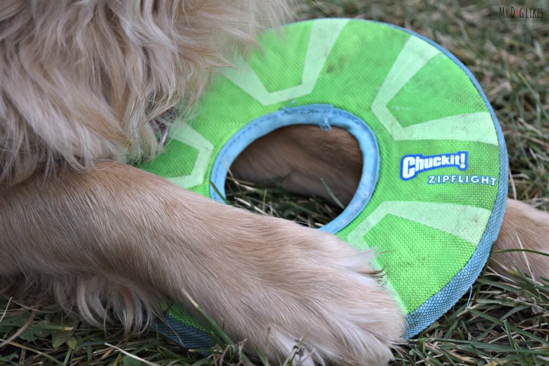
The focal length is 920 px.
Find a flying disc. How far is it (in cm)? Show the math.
Location: (394, 139)
Endpoints: (213, 79), (502, 216)
Size in pixels = sqrt((502 - 213)**2 + (216 - 79)**2) = 320 px
True size ~ 20.0 cm
Depth = focal length * true size / size in pixels = 920 * 20.0 / 320 = 57.5 cm
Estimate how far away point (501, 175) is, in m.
0.542
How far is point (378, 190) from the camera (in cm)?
56.1
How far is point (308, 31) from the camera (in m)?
0.635
